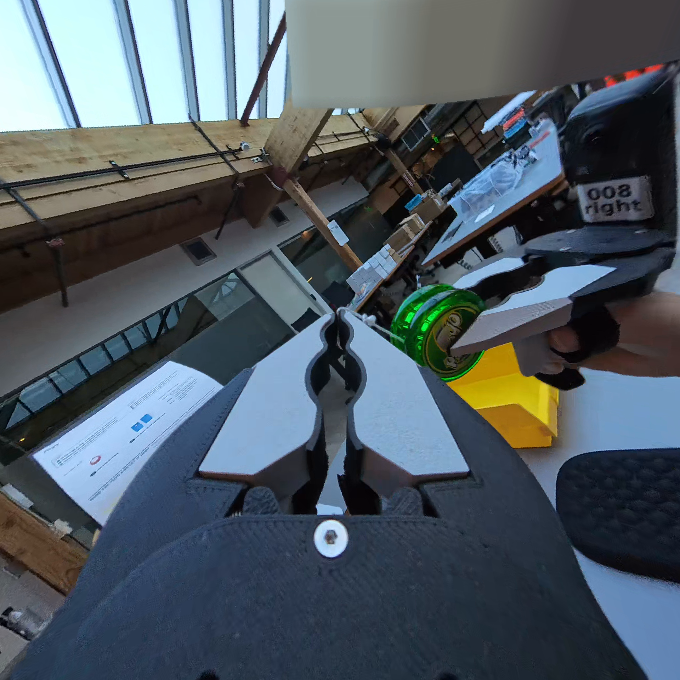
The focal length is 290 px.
For the point at (x=616, y=232) versus the point at (x=583, y=556), the deeper object is the point at (x=583, y=556).
Judging by eye, the point at (x=229, y=2) is 3.783 m from the camera.
The distance of the point at (x=583, y=556) from the point at (x=433, y=383) is about 0.375 m.
The camera sees the point at (x=128, y=95) at a depth of 3.447 m.
